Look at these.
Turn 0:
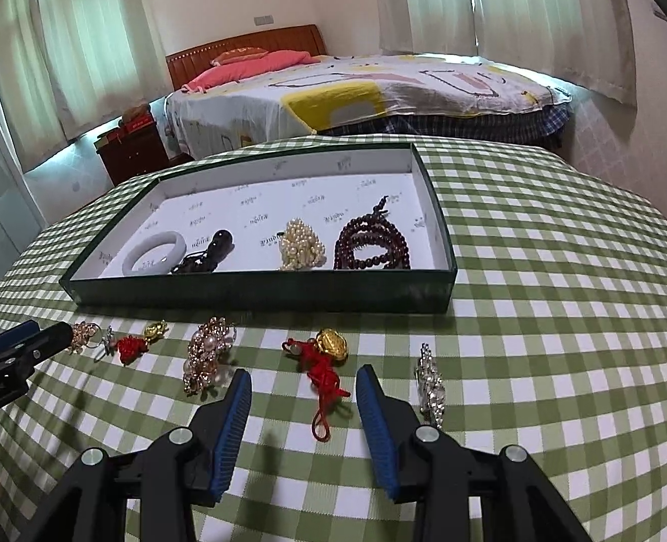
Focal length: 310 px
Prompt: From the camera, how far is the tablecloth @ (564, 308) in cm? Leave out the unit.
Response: 16.8

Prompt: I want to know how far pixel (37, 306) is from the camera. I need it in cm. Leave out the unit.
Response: 24.4

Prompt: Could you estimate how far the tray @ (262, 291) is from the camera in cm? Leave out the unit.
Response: 18.1

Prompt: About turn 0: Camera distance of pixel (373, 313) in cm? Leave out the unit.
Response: 18.6

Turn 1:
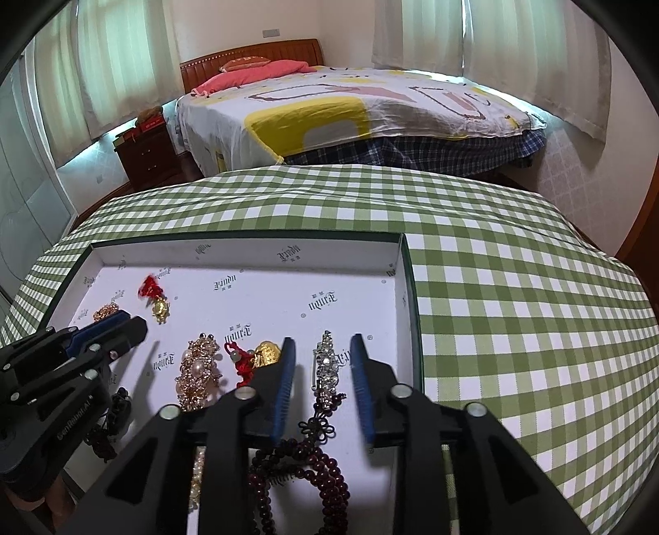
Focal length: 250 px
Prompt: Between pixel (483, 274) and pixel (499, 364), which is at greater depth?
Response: pixel (483, 274)

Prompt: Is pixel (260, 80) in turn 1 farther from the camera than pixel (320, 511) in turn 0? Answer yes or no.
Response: Yes

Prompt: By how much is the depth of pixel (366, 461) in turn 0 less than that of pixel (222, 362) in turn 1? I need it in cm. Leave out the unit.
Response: 2.3

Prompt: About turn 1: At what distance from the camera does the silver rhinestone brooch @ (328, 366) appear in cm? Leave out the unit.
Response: 13.4

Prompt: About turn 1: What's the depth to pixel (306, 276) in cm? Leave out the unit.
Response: 18.0

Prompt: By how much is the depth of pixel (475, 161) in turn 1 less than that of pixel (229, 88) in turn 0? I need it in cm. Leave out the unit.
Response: 76.6

